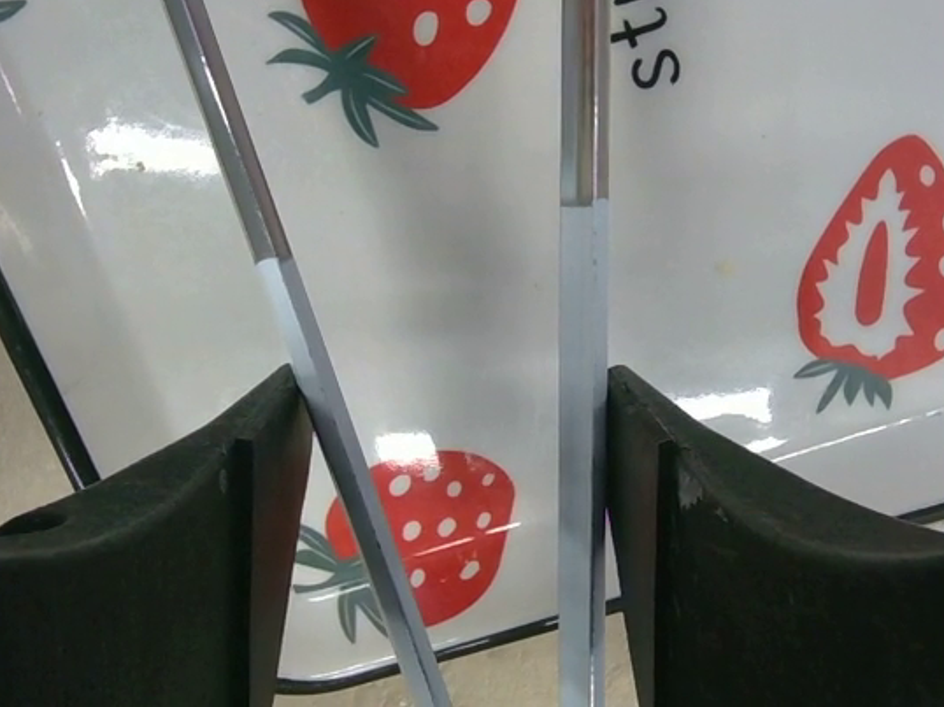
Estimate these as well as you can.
Depth-wise, along the approach, the strawberry-print tray at pixel x=897, y=302 lies in front of the fingers by 4 centimetres.
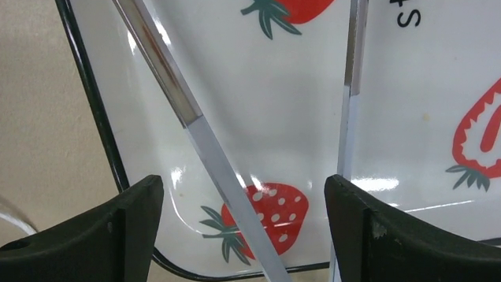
Depth-wise, along the approach, the strawberry-print tray at pixel x=465, y=139 lies in front of the fingers by 3 centimetres.
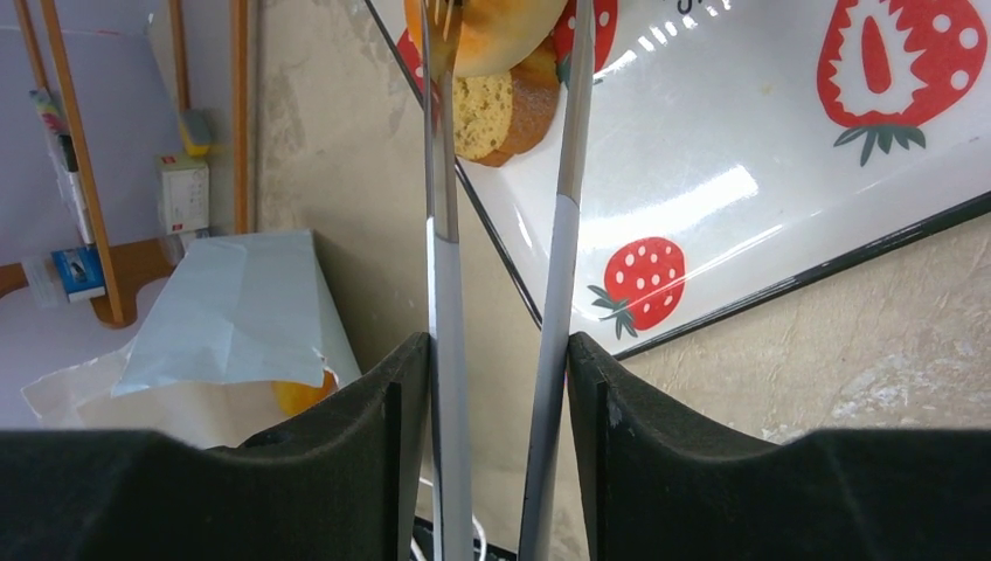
Depth-wise, along the approach, the strawberry tray at pixel x=789, y=127 lies in front of the fingers by 9 centimetres.
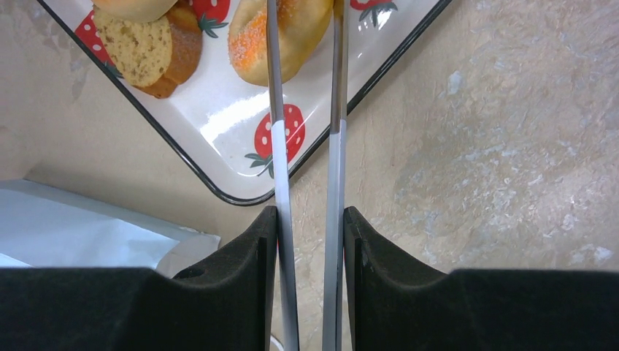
Depth-wise, along the approach, the white strawberry-print tray at pixel x=212, y=122 lies in front of the fingers by 13 centimetres.
